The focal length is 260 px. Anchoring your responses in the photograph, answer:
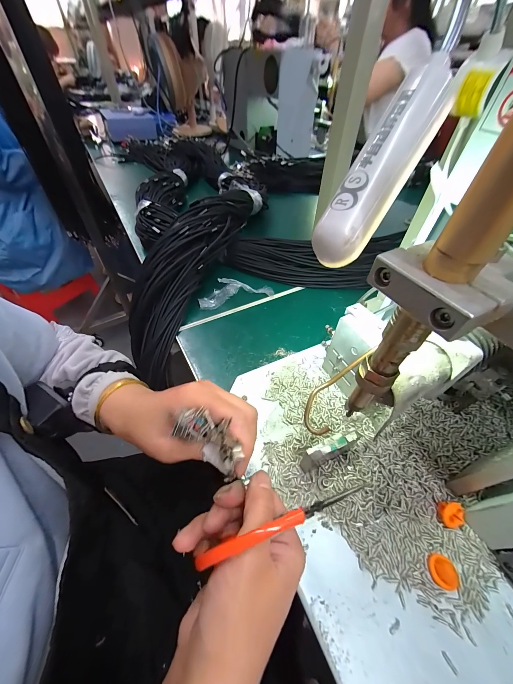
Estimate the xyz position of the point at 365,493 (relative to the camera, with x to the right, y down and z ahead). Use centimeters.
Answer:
(9.5, 13.2, 22.3)

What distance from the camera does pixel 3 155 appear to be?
895mm

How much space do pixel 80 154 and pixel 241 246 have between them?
33.96 inches

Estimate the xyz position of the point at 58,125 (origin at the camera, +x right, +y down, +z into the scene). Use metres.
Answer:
(-0.617, -0.673, 0.796)

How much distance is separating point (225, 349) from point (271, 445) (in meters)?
0.14

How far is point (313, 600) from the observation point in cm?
18.1

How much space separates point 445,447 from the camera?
25.3cm

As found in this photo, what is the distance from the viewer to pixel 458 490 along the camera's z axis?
222 millimetres

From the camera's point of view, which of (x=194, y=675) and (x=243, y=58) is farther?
(x=243, y=58)

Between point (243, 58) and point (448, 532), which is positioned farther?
point (243, 58)

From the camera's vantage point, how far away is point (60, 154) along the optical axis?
83.6 cm

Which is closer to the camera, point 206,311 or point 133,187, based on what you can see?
point 206,311

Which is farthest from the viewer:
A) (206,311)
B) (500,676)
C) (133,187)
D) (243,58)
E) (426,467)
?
(133,187)

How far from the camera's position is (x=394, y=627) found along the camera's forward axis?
0.571ft

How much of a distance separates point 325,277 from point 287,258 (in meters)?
0.07

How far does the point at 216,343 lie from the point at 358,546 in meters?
0.26

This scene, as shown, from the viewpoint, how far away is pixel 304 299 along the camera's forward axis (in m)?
0.42

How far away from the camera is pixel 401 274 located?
9.4 centimetres

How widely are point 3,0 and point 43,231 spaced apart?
2.180 feet

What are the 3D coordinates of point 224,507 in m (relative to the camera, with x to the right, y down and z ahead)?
(-0.022, 0.113, 0.174)

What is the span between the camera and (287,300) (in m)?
0.42

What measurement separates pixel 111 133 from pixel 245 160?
2.297 ft

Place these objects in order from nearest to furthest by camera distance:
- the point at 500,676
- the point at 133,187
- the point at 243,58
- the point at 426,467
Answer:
the point at 500,676 → the point at 426,467 → the point at 243,58 → the point at 133,187
